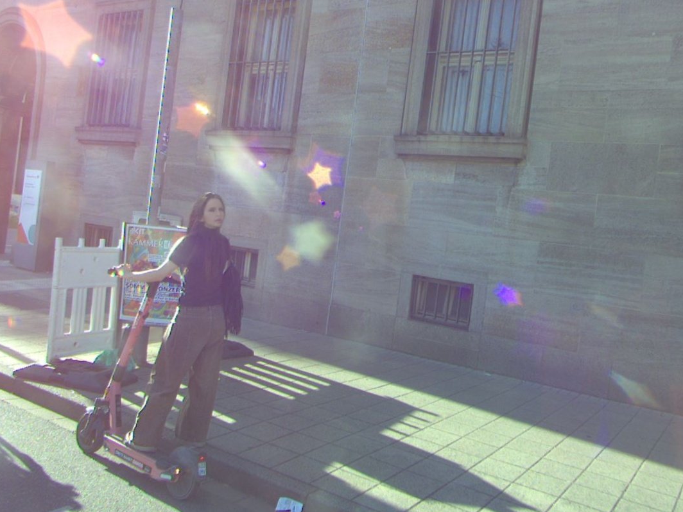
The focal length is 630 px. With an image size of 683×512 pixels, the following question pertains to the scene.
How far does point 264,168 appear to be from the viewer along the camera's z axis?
9.23 metres

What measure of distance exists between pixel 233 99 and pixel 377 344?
13.9 ft

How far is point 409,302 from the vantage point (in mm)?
7769

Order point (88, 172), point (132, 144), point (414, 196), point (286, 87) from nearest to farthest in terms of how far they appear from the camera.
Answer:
point (414, 196)
point (286, 87)
point (132, 144)
point (88, 172)

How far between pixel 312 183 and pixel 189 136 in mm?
2611

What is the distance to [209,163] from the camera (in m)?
9.85

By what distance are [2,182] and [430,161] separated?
11.5 metres

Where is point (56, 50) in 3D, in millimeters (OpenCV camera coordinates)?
(-5354, -3739, 12301)

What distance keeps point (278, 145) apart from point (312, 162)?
584mm

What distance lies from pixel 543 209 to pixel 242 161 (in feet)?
15.1

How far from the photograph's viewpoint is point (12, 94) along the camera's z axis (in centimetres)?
1495

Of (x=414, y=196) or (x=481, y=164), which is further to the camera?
(x=414, y=196)

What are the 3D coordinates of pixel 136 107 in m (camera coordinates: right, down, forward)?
(-3.42, -2.39, 10.83)

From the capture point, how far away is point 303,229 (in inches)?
344

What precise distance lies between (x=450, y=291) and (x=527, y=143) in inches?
75.6

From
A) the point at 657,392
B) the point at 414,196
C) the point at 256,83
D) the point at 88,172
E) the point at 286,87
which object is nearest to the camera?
the point at 657,392

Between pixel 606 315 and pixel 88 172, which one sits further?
pixel 88 172

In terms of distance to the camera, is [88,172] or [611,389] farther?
[88,172]

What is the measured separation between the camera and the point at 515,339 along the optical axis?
6957 mm

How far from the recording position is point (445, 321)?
750 centimetres

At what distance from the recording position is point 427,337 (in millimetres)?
7560

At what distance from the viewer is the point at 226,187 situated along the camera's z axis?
9.61 m

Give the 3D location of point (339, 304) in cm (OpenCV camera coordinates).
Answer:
(-1, 61, 834)
